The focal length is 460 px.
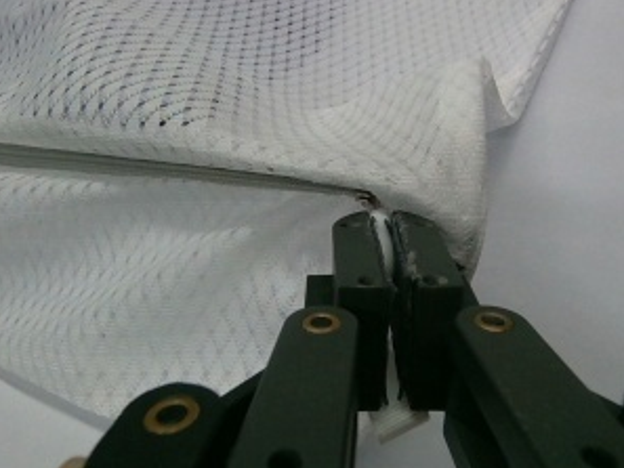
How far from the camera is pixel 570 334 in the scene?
12.9cm

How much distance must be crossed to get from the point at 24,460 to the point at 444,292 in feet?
0.521

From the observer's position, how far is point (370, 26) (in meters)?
0.227

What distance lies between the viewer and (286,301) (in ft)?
0.471

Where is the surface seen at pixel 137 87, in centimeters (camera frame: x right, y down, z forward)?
(-5.8, -5.0, 16.0)

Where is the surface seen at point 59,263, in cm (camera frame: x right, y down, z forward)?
(-9.5, 1.1, 18.2)

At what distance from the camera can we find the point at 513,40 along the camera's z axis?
0.203m

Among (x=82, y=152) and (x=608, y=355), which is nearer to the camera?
(x=608, y=355)

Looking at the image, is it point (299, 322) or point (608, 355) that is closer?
point (299, 322)

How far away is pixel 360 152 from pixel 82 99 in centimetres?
9.8

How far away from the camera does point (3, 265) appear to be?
0.187 m

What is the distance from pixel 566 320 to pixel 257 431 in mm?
116

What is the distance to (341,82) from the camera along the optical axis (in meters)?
0.207

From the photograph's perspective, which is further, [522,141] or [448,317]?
[522,141]

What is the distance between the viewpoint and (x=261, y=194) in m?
0.155

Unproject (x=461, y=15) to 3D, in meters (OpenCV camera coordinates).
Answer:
(0.074, -0.109, 0.221)

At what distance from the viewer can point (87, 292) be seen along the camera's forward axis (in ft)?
0.569

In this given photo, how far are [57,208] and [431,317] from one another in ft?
0.514

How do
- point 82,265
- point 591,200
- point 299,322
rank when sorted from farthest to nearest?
point 82,265 > point 591,200 > point 299,322

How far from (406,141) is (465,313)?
0.071 meters

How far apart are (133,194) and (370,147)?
0.090 metres

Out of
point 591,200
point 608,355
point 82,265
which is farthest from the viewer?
point 82,265

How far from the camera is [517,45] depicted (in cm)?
20.0
